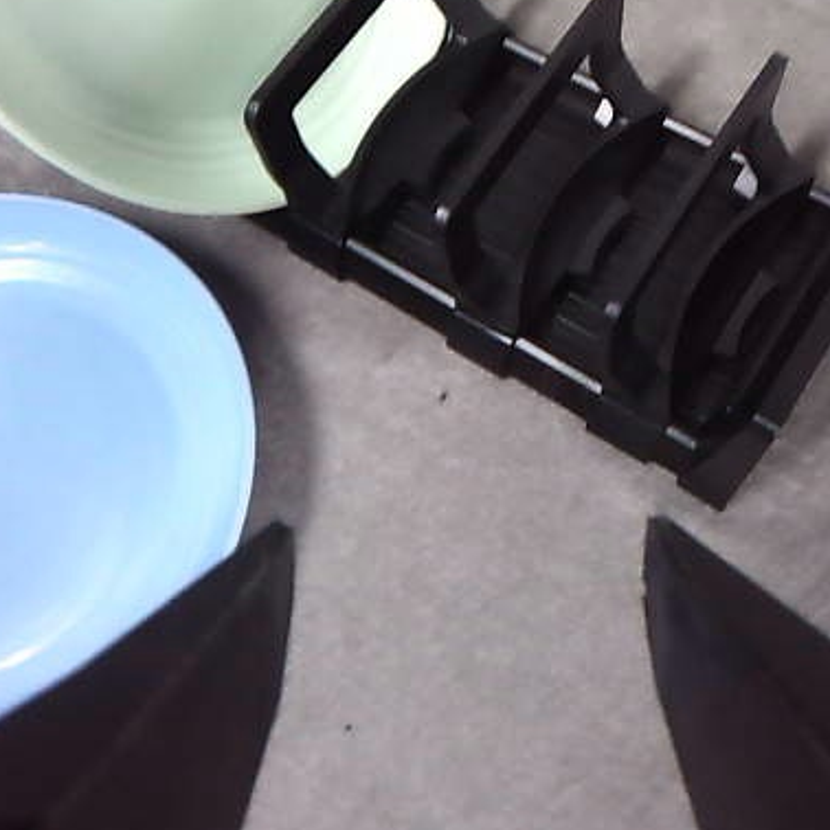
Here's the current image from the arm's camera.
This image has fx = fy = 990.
The lateral correction needed for the blue plate at <3, 418> is to the left.
The lateral offset of the black rack at <536, 275> from the gripper fingertips is 24 millimeters right.
In the pointing direction, the distance still to close between the jaws and the black rack at <536, 275> is 206 millimeters.
